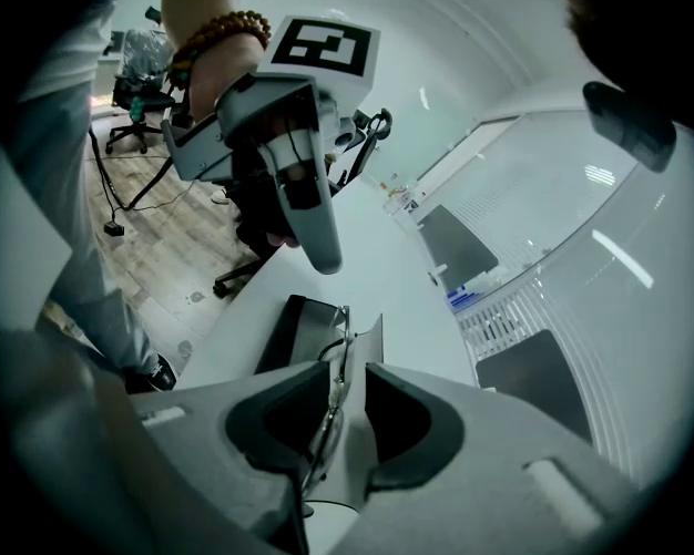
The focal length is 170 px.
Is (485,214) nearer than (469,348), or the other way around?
(469,348)

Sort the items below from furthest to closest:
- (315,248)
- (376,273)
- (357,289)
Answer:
(376,273)
(357,289)
(315,248)

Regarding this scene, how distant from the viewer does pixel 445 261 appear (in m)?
0.737

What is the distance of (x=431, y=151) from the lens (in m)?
1.643

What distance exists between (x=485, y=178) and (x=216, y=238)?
5.670ft

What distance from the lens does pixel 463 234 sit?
2.407ft

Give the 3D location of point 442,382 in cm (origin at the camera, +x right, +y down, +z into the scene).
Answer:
(4.7, 5.2, 6.8)

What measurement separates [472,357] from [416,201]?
3.941 feet

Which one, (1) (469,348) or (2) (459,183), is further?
(2) (459,183)

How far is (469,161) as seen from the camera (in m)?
1.088

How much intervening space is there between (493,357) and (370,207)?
0.672m

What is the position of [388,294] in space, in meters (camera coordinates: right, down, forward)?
(0.092, 0.037, 0.364)

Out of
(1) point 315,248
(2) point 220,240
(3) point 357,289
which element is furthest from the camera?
(2) point 220,240

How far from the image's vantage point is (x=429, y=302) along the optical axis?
482mm

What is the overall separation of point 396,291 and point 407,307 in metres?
0.046

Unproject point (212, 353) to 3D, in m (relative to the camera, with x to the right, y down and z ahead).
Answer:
(-0.123, 0.070, 0.121)

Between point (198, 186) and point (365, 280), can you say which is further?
point (198, 186)

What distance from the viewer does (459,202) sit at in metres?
0.916

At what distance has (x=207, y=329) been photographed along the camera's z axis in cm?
59.0

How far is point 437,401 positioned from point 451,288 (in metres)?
0.688

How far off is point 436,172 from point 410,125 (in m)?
0.713

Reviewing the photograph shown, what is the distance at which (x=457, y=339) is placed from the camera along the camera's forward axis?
463 millimetres

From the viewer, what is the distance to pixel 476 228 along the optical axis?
0.691 m
